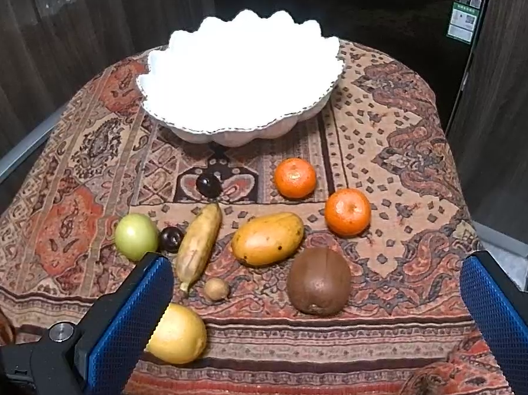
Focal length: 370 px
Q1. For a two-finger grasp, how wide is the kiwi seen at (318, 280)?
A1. 5.5 cm

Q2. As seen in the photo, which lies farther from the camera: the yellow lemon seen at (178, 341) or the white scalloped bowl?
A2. the white scalloped bowl

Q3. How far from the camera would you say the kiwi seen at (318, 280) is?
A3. 29.1 cm

